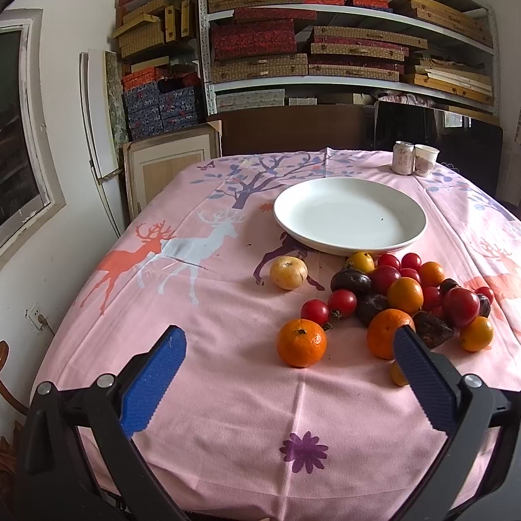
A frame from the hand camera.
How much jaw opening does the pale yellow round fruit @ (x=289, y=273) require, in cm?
4.5 cm

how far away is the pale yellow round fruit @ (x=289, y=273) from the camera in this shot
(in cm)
28.9 cm

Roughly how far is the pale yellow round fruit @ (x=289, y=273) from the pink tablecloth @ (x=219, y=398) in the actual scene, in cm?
15.7 cm

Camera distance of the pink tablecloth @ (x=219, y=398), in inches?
7.4 in

